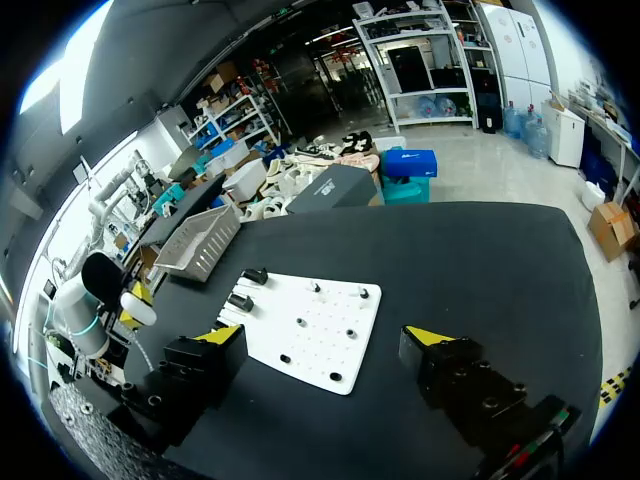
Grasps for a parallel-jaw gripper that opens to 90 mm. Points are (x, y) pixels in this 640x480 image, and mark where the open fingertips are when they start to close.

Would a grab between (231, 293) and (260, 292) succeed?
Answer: No

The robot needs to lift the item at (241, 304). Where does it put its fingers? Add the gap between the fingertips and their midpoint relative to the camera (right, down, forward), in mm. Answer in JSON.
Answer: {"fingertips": [[230, 305], [261, 309]], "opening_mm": 88, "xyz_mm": [-146, 102, 357]}

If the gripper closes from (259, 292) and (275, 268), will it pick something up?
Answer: Yes

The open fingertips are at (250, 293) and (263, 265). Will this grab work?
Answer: Yes

